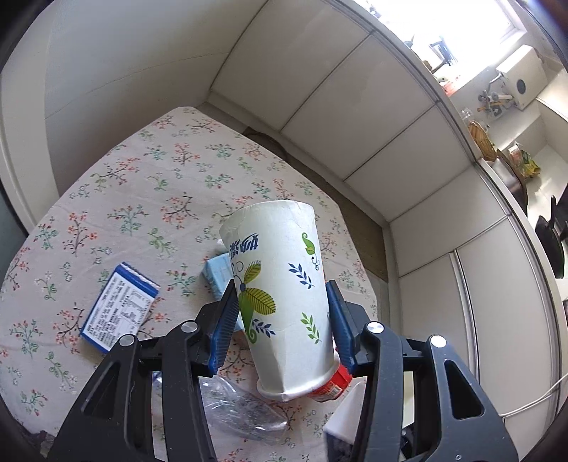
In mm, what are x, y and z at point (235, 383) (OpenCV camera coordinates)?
(-59, 183, 215)

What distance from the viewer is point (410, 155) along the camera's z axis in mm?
869

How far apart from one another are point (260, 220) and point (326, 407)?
330 millimetres

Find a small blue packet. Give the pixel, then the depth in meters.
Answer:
(119, 307), 0.169 meters

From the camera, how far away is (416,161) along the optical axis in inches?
34.66

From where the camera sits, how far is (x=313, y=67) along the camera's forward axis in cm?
68.3

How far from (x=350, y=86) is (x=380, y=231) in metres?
0.844

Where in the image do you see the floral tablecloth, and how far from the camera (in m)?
(142, 199), 0.254 m

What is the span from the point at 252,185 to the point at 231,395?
1.090 ft

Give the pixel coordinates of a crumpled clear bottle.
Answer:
(241, 408)

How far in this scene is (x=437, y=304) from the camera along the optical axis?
68.9cm

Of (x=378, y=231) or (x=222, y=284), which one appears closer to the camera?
(x=222, y=284)

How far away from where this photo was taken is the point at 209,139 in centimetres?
38.1

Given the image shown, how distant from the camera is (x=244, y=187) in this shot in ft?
1.212

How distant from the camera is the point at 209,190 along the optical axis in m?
0.323

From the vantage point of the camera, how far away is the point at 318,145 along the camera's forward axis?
0.959m

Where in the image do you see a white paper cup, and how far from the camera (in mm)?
(280, 291), 87 mm

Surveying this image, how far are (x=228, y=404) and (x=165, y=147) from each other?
15.53 inches

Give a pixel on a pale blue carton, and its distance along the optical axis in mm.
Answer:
(218, 275), 246 mm

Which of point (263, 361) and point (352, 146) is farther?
point (352, 146)

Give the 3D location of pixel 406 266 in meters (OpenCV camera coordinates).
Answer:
(0.597, 0.164, 0.939)

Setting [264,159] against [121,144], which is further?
[264,159]
